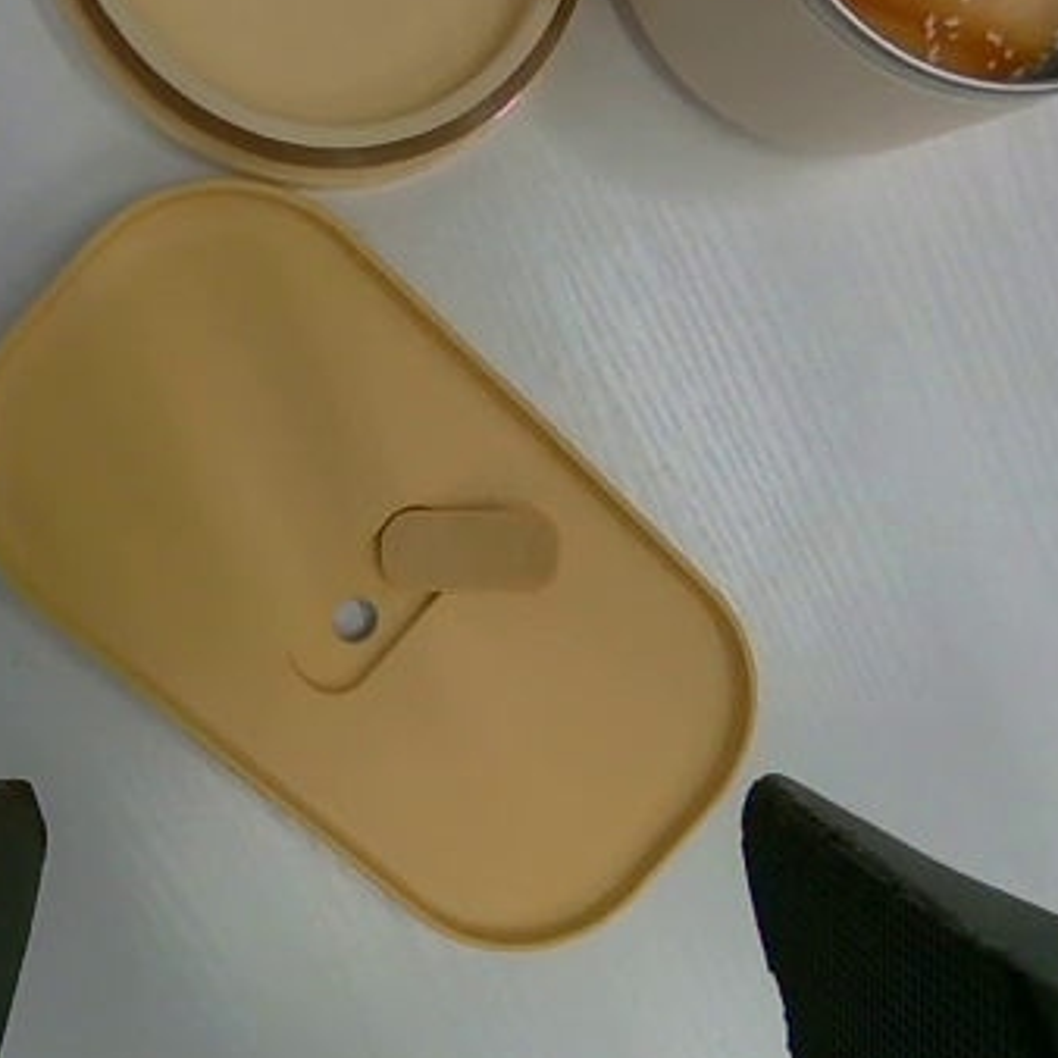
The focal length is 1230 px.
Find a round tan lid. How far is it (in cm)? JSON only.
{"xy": [317, 42], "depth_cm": 24.6}
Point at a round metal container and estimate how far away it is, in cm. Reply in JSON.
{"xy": [727, 1], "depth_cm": 23.0}
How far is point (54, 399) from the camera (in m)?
0.253
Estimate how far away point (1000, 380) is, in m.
0.295
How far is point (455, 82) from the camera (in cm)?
25.2
